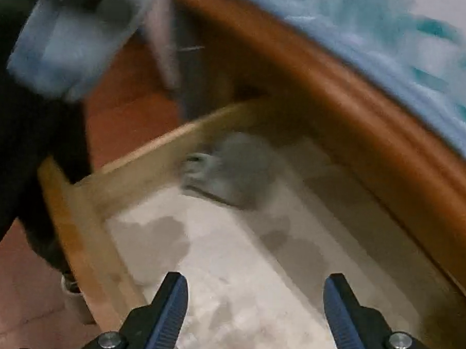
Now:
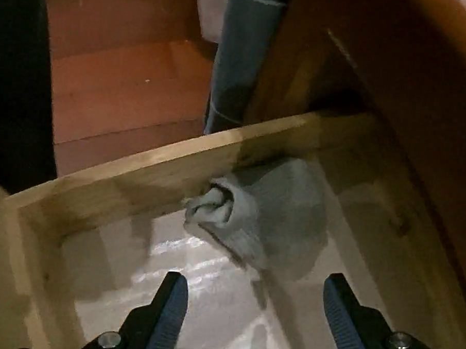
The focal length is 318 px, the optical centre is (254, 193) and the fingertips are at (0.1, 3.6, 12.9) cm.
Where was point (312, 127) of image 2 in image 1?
[243, 110]
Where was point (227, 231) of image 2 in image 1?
[208, 185]
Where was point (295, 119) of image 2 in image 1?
[231, 107]
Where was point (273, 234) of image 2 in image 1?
[240, 182]
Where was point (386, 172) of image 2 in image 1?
[307, 128]
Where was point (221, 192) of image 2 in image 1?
[196, 161]
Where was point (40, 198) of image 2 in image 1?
[91, 183]
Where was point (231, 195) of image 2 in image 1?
[204, 161]
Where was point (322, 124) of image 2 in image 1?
[249, 108]
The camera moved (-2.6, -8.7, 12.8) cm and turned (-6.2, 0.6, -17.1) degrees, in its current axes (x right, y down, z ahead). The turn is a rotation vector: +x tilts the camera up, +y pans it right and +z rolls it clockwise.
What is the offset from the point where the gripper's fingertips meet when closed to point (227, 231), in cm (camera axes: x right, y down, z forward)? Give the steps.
Match in image 1: (208, 185)
Lens distortion: small
Corrected for the turn = (208, 185) rotated by (6.2, -0.6, 17.1) degrees = (214, 137)
Shift in y = 137 − 231 = -94 px
Pixels from centre = 137 − 193 = -56 px
Depth = (focal length × move down − pixels from centre × move ahead) / shift = (318 × (-8.7) − (-56) × 12.8) / (-94) = (-2766.6 − (-716.8)) / (-94) = -2049.8 / (-94) = 21.8 cm
Right of the camera = (x − centre x) × depth / focal length = (227 − 254) × 21.8 / 318 = -1.9 cm
Down from the camera = (y − centre y) × depth / focal length = (231 − 193) × 21.8 / 318 = 2.6 cm
From the fingertips = (right, down, depth) − fingertips = (-1.9, 2.6, 21.8) − (0.1, 3.6, 12.9) = (-2.0, -1.0, 8.9) cm
Between the fingers? no
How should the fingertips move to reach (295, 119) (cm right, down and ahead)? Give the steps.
Match in image 1: (231, 107)
Lens distortion: small
Corrected for the turn = (231, 107) rotated by (6.2, -0.6, 17.1) degrees = (259, 66)
Shift in y = 66 − 119 = -53 px
Pixels from centre = 66 − 193 = -127 px
Depth = (focal length × move down − pixels from centre × move ahead) / shift = (318 × (-8.7) − (-127) × 12.8) / (-53) = (-2766.6 − (-1625.6)) / (-53) = -1141 / (-53) = 21.5 cm
Right of the camera ≈ 2.9 cm
Down from the camera ≈ -5.1 cm
From the fingertips = (right, down, depth) − fingertips = (2.9, -5.1, 21.5) − (0.1, 3.6, 12.9) = (2.8, -8.7, 8.6) cm
Between the fingers? no
